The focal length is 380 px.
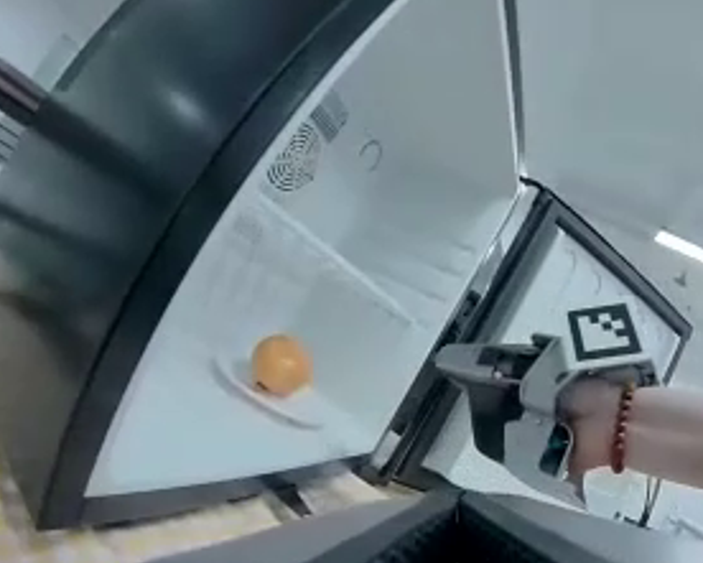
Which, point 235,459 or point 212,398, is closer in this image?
point 235,459

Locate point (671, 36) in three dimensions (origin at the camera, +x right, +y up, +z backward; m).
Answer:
(2.157, 1.839, -1.885)

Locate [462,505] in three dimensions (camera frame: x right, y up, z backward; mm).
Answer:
(28, -61, -92)

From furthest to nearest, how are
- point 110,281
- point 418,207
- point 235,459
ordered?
1. point 418,207
2. point 235,459
3. point 110,281

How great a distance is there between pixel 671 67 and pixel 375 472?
339.5 cm

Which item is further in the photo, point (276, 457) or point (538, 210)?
point (538, 210)

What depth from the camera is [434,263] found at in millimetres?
532

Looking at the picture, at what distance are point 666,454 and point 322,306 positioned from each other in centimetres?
47.3

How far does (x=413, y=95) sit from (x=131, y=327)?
15.29 inches

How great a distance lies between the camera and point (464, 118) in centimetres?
42.1

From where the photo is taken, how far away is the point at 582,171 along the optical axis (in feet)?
11.875

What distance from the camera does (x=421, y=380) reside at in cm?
49.9

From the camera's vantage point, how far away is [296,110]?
184 millimetres

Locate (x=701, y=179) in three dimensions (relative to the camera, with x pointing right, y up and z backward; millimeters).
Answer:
(3149, 1015, -2564)

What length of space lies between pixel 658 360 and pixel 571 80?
10.329ft

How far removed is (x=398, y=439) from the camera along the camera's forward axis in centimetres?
48.6

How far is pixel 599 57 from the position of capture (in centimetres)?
244.6

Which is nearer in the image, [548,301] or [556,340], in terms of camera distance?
[556,340]

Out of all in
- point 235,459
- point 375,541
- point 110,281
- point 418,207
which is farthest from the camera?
point 418,207

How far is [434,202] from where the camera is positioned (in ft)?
1.841

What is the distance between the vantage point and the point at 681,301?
4070 mm

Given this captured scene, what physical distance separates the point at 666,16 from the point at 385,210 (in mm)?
2967

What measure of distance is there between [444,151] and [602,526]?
1.660ft
